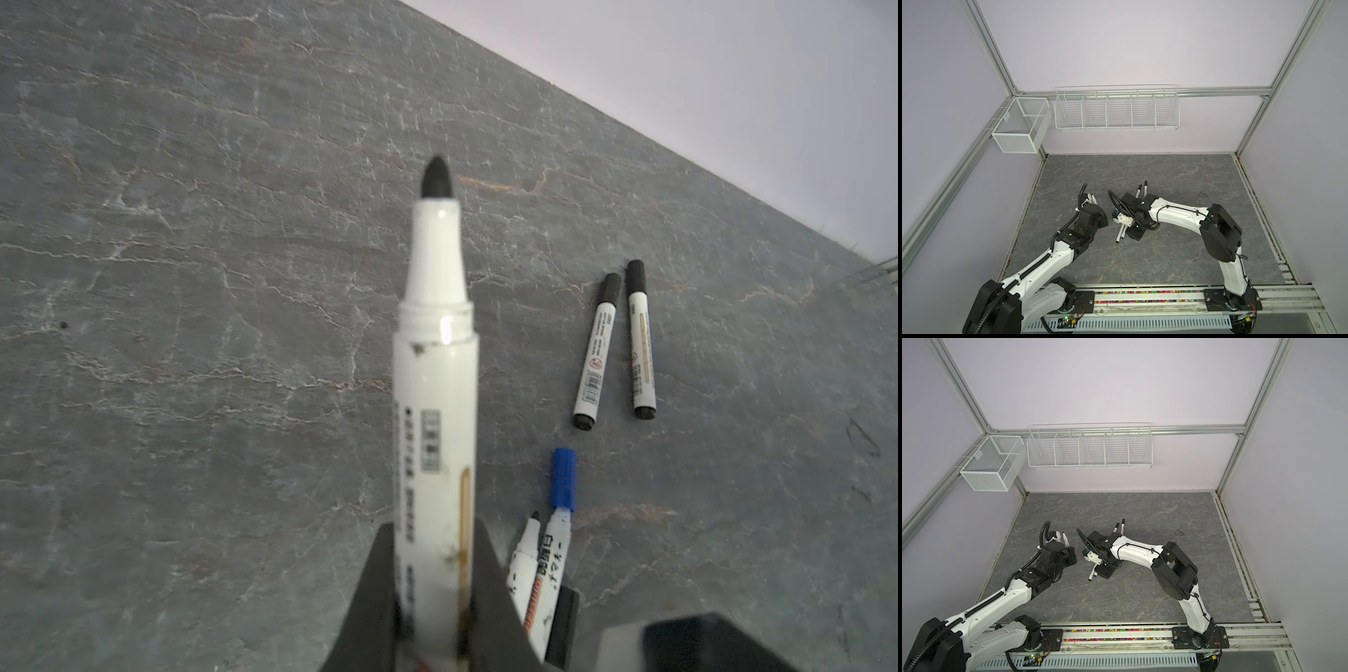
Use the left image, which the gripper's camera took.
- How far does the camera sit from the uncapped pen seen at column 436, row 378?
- The depth is 5.5cm.
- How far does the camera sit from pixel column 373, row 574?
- The depth is 6.6cm.
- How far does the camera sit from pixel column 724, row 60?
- The depth is 42.8cm.
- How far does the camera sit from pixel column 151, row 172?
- The depth is 21.2cm.
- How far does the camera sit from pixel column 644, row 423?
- The depth is 30.0cm.
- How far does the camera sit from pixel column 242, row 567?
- The depth is 16.6cm.
